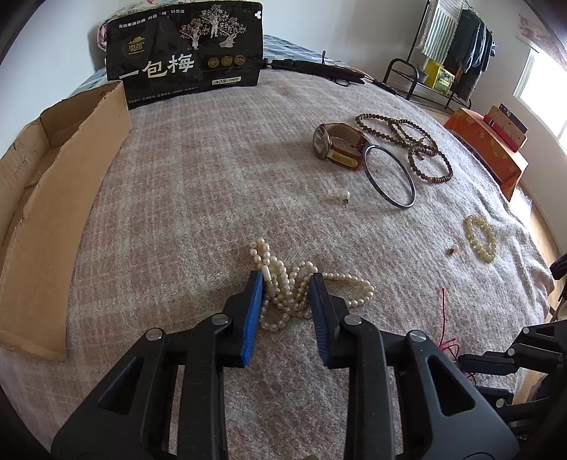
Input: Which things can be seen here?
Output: There are strings of pale beads, a dark bead string, a watch, a bangle, a red thread, a cardboard box, a black packet, robot grippers, and a rack with clothes in the background.
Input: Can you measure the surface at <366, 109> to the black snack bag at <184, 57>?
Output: 28.9 centimeters.
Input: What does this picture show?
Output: A black two-fingered gripper is held over a string of pale beads on a cloth-covered surface, with other jewelry and a cardboard box around it.
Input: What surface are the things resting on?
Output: A greyish-beige cloth
